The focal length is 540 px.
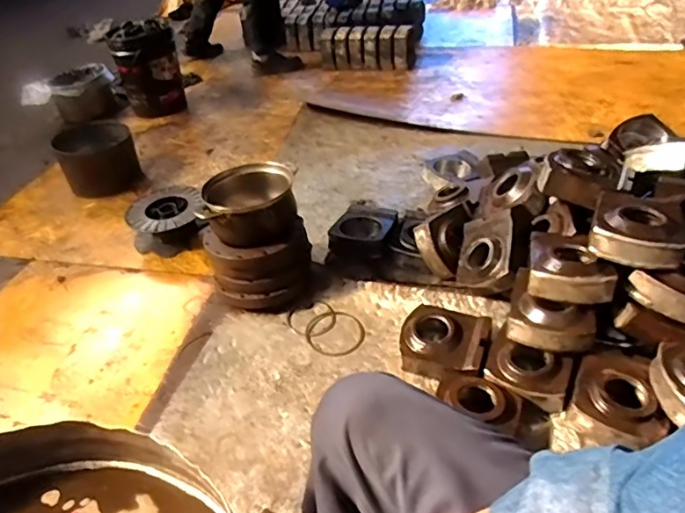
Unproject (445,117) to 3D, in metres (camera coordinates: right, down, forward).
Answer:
(0.366, -0.500, 1.987)

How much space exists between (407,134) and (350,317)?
871mm

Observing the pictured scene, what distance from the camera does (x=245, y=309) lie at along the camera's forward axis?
1.316 meters

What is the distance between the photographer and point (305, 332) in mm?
1285

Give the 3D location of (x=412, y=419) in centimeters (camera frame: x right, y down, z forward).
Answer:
(6.4, 15.1, 50.9)

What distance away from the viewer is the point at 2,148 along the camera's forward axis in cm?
231.7

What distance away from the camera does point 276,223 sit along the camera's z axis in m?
1.242

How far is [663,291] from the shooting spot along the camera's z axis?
1045 mm

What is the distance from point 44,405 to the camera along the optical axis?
1219mm

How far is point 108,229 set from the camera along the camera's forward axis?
1706 mm

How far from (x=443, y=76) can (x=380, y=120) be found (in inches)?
18.58

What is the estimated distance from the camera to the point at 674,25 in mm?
2281

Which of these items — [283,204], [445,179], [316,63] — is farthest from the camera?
[316,63]

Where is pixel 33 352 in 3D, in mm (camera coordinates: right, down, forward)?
(-796, 249, 1352)

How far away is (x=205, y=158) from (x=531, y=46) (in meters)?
1.449

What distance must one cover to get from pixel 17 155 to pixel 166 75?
2.375ft

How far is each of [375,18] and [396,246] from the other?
157.8 centimetres

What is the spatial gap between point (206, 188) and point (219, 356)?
0.415 m

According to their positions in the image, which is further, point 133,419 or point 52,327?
point 52,327

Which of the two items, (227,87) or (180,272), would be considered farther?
(227,87)

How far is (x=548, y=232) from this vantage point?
1195 mm

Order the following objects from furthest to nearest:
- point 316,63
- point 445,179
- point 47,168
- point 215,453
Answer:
point 316,63, point 47,168, point 445,179, point 215,453

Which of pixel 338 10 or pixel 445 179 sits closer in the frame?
pixel 445 179
